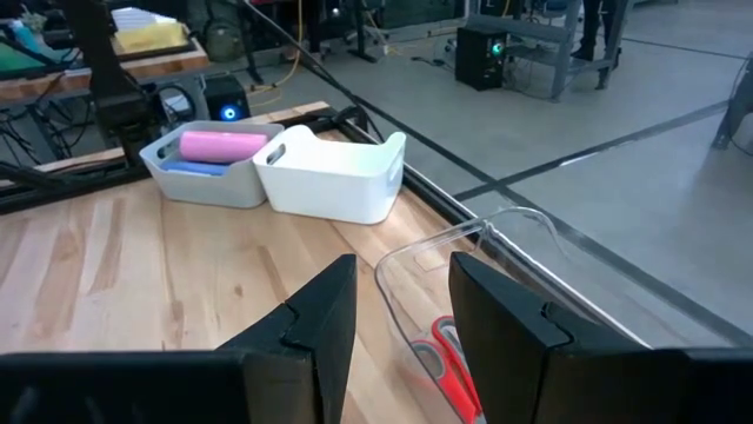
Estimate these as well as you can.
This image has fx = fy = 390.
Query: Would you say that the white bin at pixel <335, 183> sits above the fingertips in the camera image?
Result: yes
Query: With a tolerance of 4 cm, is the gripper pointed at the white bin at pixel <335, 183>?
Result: no
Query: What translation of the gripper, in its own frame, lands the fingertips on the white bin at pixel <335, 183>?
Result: left: 6.1 cm, down: 8.5 cm and forward: 38.0 cm
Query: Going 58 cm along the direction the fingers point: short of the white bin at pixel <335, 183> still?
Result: no
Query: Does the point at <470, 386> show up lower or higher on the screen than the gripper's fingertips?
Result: lower
